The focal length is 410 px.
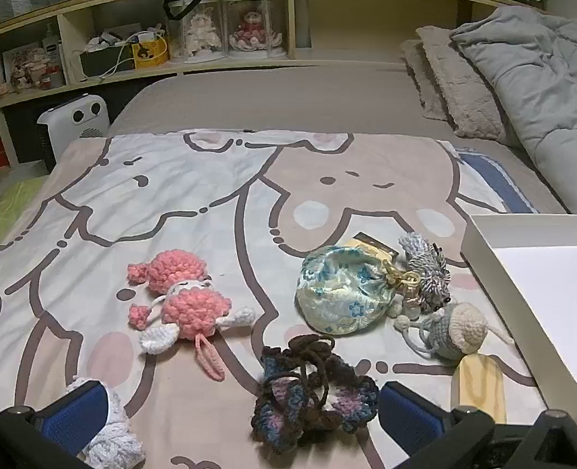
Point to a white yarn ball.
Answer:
[112,430]

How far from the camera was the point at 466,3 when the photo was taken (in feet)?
4.048

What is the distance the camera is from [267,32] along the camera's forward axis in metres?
1.156

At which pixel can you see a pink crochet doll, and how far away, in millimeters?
(184,303), 335 millimeters

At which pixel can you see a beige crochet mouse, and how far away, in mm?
(461, 325), 329 mm

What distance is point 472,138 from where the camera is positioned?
0.852 metres

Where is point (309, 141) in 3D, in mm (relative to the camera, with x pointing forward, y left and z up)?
(709, -38, 164)

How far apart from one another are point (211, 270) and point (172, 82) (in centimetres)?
82.7

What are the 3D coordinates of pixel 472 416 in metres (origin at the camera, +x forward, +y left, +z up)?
(0.089, -0.048, -0.044)

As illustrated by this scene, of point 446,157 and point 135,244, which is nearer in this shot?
point 135,244

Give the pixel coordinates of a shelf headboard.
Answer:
[189, 26]

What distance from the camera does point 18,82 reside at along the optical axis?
116.4 cm

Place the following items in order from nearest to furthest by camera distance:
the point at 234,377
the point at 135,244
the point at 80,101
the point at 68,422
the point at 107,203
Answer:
the point at 68,422
the point at 234,377
the point at 135,244
the point at 107,203
the point at 80,101

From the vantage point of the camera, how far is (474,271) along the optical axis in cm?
45.6

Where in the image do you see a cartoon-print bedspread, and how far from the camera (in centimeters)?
[189,196], 56.3 centimeters

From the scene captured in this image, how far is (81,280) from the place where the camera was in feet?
1.326

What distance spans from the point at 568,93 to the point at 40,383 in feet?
3.327

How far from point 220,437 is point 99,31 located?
1.439 metres

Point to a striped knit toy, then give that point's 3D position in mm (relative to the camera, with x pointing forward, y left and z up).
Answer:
[425, 268], at (415, -145, -32)

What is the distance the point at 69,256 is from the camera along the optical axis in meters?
0.439

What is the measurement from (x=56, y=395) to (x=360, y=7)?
4.722 ft

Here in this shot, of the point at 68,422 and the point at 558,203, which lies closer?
the point at 68,422

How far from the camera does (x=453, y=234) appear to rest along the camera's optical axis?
510mm
